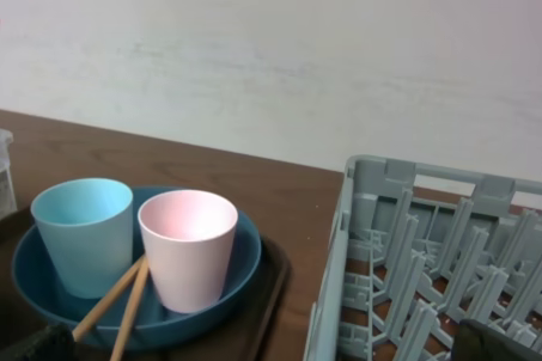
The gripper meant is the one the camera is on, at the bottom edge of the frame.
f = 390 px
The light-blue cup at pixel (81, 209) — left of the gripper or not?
yep
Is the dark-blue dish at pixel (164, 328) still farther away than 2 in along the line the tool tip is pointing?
yep
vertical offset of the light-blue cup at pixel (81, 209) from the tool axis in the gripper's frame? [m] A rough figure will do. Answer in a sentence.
For the arm to point straight at the light-blue cup at pixel (81, 209), its up/down shift in the tool frame is 0.06 m down.
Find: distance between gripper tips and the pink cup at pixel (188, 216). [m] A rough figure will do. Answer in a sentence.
Distance from the claw tips to the pink cup at pixel (188, 216) is estimated at 0.24 m.
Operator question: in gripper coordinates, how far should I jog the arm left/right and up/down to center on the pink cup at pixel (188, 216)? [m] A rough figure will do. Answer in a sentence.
To center the pink cup at pixel (188, 216) on the tool axis, the gripper moves 0.06 m left and 0.07 m down.
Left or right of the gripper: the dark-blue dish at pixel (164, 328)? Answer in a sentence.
Measured against the claw, the dark-blue dish at pixel (164, 328) lies left.
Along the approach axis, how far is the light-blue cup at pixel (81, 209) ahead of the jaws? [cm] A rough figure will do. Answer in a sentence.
Along where the gripper points, the separation between its tips and the light-blue cup at pixel (81, 209) is 23 cm.
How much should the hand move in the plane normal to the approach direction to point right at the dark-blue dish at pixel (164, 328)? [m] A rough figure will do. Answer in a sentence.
The in-plane displacement from the gripper axis to the dark-blue dish at pixel (164, 328) amounts to 0.06 m left and 0.11 m down.
